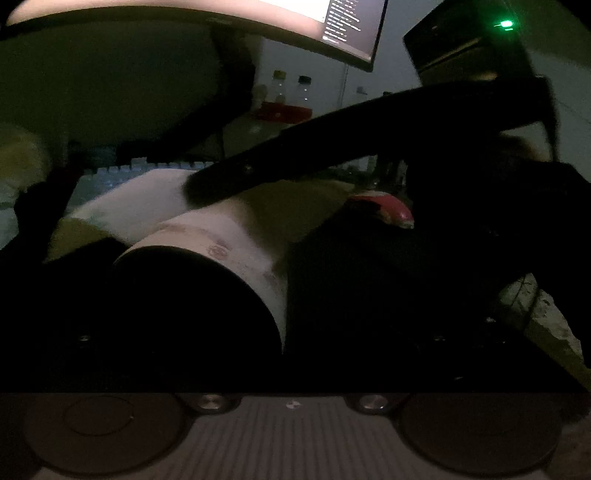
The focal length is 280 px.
camera proximity the surface at x=220, y=88 vs the surface at x=332, y=61	surface at x=220, y=88
distance from the surface at x=220, y=88 to the surface at x=406, y=216 (inches)	19.4
the surface at x=207, y=38 depth estimate (inches)	17.9
the surface at x=308, y=46 depth (from camera) (inches)	14.2
